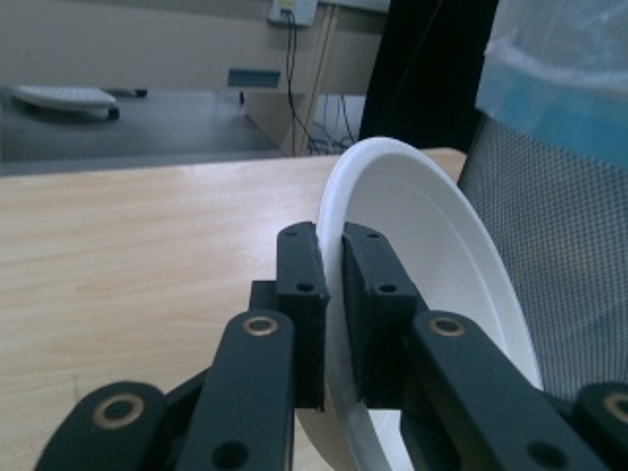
3D distance between the spot at pixel [71, 246] and the spot at pixel [528, 197]	35 centimetres
camera range to the spot at pixel [71, 246]	35 centimetres
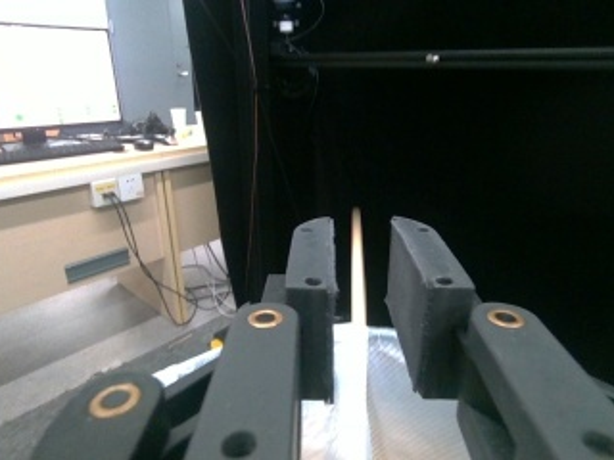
3D distance between the spot at pixel [273, 236] and the spot at pixel [317, 46]	66 centimetres
camera range to the spot at pixel [27, 322]	178 centimetres
